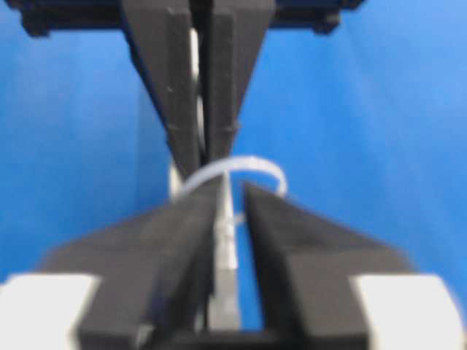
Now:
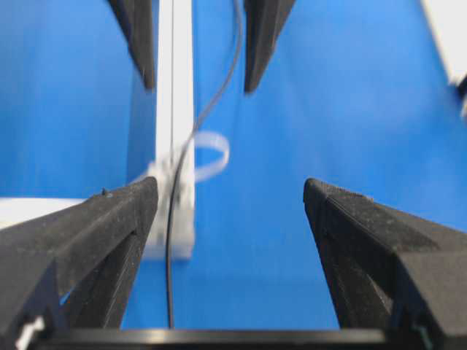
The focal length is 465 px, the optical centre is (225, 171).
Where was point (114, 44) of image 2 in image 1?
[114, 43]
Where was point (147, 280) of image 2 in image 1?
out of view
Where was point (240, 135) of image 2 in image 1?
[299, 149]
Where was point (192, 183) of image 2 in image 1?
[230, 233]
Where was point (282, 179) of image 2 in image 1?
[372, 209]
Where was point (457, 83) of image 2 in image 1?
out of view
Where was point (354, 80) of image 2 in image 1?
[454, 54]
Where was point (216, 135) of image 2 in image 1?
[263, 153]
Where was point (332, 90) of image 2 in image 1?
[425, 70]
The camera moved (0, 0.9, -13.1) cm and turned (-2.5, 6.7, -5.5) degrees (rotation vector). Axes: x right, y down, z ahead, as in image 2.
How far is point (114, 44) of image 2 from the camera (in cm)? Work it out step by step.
In image 1: (114, 43)
Lens distortion: small
Corrected for the turn = (114, 43) rotated by (2.5, -6.7, 5.5) degrees = (67, 3)
Shift in x = 67 - 114 = -47 px
Pixels from centre = 67 - 225 = -158 px
Depth = (focal length * move right - pixels from centre * move ahead) / shift = (465 * 0 - (-158) * (-13.1)) / (-47) = (0 - 2069.8) / (-47) = -2069.8 / (-47) = 44.0 cm
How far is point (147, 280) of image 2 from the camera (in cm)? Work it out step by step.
In image 1: out of view, so can't triangulate
Depth by eye ~ 32.9 cm
